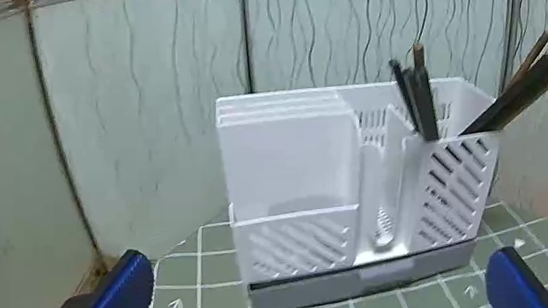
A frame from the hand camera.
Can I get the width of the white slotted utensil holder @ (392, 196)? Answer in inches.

7 in

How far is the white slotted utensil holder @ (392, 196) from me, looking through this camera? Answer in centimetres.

34 cm

